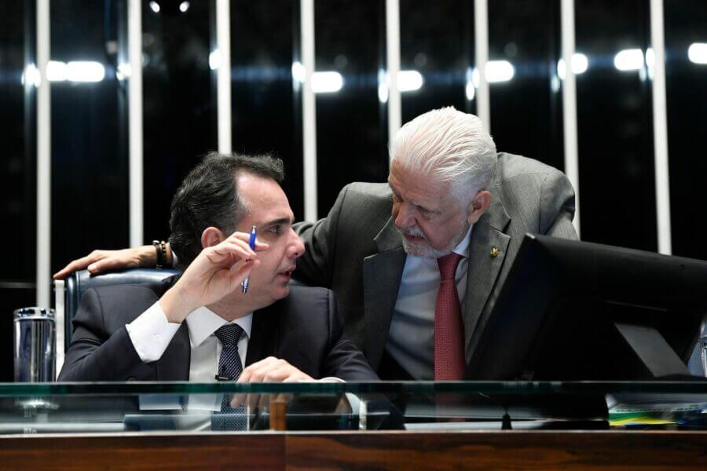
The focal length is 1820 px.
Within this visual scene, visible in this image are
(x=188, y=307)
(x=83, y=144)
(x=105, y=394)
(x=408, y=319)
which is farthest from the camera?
(x=83, y=144)

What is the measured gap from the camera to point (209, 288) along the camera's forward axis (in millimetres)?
3984

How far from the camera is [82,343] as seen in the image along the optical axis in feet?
13.8

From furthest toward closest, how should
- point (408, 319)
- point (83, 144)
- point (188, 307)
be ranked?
1. point (83, 144)
2. point (408, 319)
3. point (188, 307)

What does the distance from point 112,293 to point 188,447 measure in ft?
7.52

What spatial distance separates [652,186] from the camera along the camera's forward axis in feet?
30.5

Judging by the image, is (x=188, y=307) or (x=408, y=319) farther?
(x=408, y=319)

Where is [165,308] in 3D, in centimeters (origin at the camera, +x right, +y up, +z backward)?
(-41, -16, -394)

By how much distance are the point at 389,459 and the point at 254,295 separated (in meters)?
2.15

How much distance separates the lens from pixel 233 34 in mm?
9500

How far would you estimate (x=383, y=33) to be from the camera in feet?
31.4

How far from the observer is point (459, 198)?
480 cm

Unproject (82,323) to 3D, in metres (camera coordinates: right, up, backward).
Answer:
(-0.64, -0.21, -4.31)

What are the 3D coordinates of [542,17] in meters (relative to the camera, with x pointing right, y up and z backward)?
(0.99, 1.14, -9.55)

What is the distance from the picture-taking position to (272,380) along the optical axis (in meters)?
3.11

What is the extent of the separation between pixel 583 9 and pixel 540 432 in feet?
24.7

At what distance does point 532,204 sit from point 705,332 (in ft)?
2.65

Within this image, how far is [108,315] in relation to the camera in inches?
169

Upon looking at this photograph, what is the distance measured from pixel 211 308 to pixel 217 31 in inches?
206

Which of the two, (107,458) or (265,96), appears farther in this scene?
(265,96)

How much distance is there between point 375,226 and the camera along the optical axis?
511 centimetres

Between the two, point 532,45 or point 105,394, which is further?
point 532,45

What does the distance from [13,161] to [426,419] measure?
692 cm
